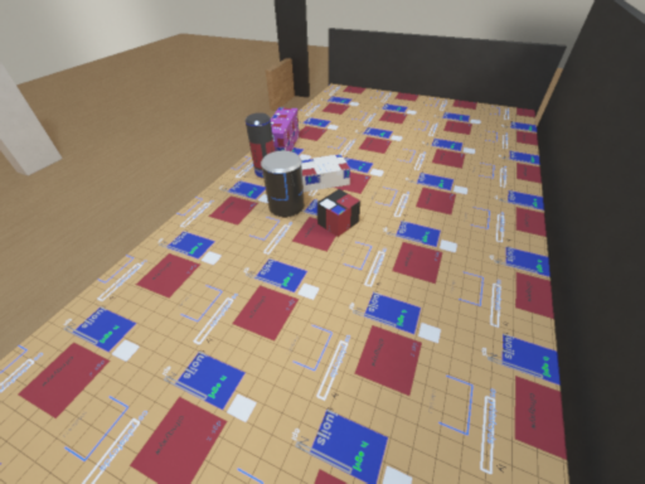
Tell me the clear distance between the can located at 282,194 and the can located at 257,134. about 3.2in
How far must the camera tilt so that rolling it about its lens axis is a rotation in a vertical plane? about 44°
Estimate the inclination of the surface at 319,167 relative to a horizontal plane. about 2°
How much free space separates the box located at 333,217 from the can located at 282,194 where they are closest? about 1.8in
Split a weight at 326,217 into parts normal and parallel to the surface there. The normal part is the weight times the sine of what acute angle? about 1°
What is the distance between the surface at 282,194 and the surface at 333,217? about 4.1in
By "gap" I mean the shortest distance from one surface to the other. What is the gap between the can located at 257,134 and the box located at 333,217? about 7.5in
